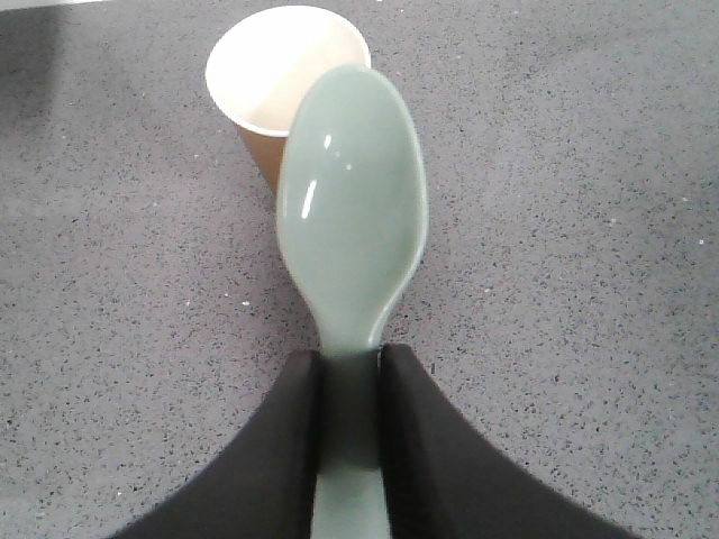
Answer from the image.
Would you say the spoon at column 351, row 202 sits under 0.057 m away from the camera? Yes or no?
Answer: No
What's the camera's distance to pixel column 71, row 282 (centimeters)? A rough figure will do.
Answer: 40 cm
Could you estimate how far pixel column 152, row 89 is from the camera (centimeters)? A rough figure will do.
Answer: 47 cm
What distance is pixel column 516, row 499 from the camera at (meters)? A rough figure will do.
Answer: 0.07 m
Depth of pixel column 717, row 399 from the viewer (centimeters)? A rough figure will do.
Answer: 34 cm
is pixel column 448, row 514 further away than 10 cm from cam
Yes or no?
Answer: No
